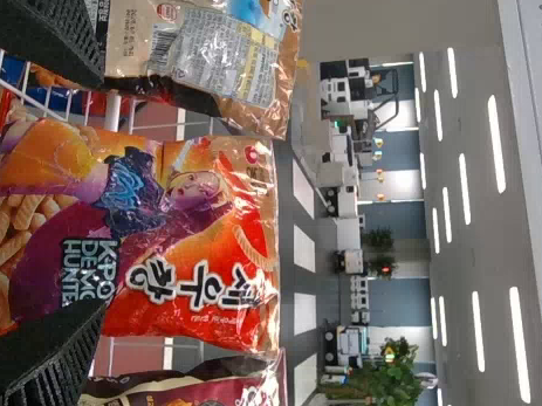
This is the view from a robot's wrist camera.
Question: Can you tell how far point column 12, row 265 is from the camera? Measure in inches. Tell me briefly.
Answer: Depth: 10.3 inches.

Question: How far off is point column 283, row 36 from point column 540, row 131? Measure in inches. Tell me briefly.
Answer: I get 8.4 inches.

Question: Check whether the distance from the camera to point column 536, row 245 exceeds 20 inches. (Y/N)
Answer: N

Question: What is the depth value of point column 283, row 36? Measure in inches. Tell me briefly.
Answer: That's 14.9 inches.

